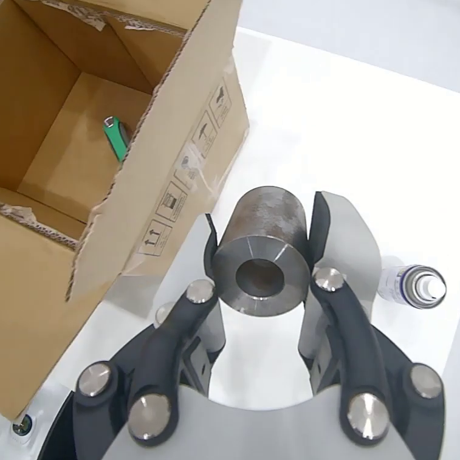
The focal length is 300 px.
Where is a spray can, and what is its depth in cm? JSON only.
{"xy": [418, 286], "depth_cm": 28.5}
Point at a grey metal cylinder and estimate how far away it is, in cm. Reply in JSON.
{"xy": [261, 268], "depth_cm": 11.3}
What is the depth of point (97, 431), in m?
0.063
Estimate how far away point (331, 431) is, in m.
0.058
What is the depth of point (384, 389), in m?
0.065
